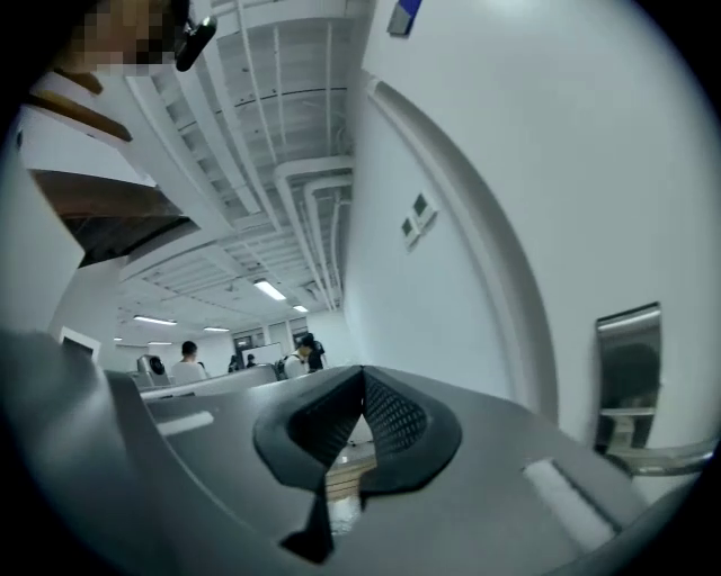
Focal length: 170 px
Would point (507, 275) be farther from the viewpoint than point (256, 237)? No
I need to know if point (407, 142) is closer than 20 cm to the camera. No
What margin of depth does point (389, 291) have over point (445, 236)? (Unit: cm) It's 51.1 cm deeper.
